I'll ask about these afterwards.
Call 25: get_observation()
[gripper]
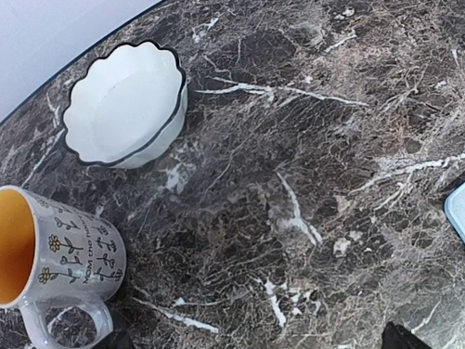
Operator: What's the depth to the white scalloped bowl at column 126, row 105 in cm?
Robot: about 32.5 cm
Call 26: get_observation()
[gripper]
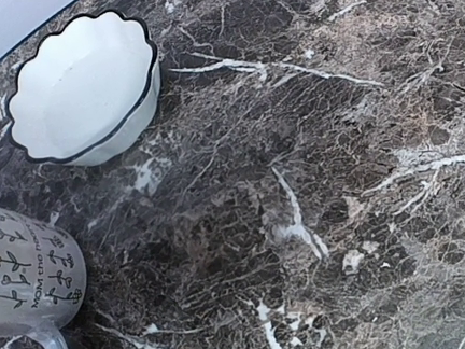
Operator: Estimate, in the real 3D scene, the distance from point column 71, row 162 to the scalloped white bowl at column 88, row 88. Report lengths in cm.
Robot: about 8.9 cm
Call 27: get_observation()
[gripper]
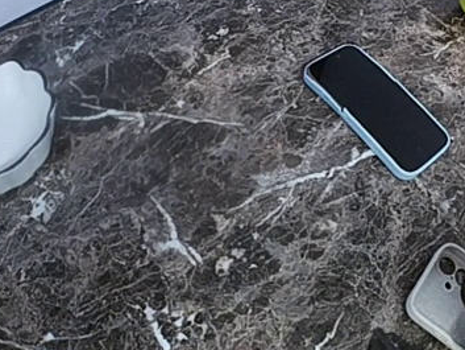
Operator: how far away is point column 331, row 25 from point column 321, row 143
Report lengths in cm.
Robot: about 16.3 cm
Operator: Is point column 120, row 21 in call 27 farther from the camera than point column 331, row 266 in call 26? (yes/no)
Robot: yes
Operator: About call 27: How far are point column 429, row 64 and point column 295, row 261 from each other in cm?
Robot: about 27.7 cm
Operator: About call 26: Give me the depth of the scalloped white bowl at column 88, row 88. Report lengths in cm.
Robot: about 30.0 cm
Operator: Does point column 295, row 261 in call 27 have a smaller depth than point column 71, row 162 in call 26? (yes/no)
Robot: no
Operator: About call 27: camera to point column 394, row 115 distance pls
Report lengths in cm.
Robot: about 40.9 cm
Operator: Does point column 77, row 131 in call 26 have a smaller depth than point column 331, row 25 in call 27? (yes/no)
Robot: yes
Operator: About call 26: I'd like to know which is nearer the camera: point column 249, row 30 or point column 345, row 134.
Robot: point column 345, row 134
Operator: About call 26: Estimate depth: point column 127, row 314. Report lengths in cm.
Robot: about 24.4 cm
